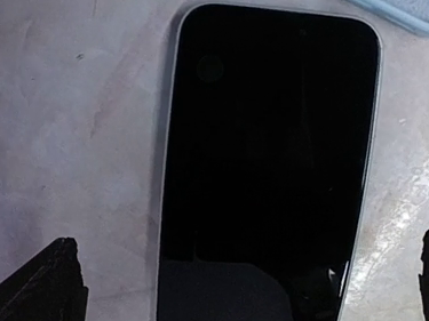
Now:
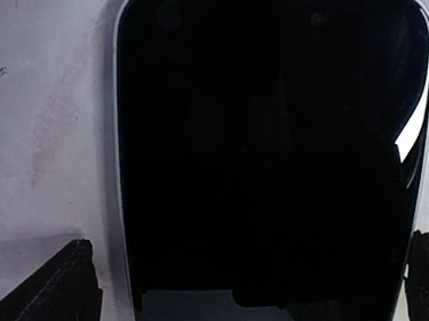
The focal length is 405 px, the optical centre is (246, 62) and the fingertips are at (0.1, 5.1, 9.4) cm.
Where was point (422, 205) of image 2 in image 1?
[370, 168]
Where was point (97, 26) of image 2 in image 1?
[147, 29]
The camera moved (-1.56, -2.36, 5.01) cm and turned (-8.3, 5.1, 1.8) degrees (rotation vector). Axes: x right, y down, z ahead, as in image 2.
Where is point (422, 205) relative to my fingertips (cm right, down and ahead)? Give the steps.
In image 1: (370, 168)
Lens distortion: too large to triangulate
Depth by eye ~ 9.9 cm
Right of the camera ~ 4.8 cm
Down from the camera ~ 3.9 cm
From the fingertips = (right, down, depth) - fingertips = (4.8, 3.9, 9.9) - (0.1, 5.1, 9.4) = (4.7, -1.2, 0.5) cm
If I closed now, would that point be between the fingertips? maybe
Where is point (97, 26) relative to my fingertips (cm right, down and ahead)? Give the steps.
In image 1: (147, 29)
Lens distortion: small
With the camera's turn undone = (147, 29) rotated by (8.3, -5.1, -1.8) degrees = (103, -29)
Disparity in y = -29 - 26 = -55 px
Pixels from centre = -29 - 62 = -91 px
Depth = (focal length * move down - pixels from centre * move ahead) / disparity = (405 * (-2.36) - (-91) * 5.01) / (-55) = (-955.8 - (-455.91)) / (-55) = -499.89 / (-55) = 9.1 cm
Right of the camera ~ -3.5 cm
Down from the camera ~ -0.8 cm
From the fingertips = (right, down, depth) - fingertips = (-3.5, -0.8, 9.1) - (0.1, 5.1, 9.4) = (-3.6, -5.9, -0.3) cm
If I closed now, would that point be between the fingertips? no
